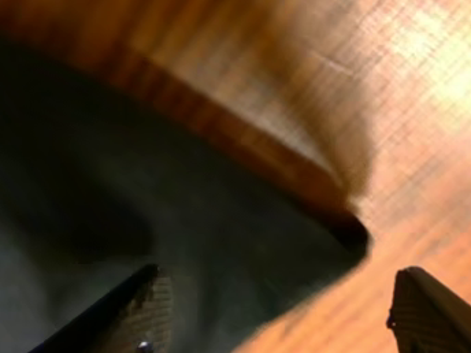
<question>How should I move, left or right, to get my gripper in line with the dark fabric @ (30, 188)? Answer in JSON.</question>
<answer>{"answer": "left"}</answer>
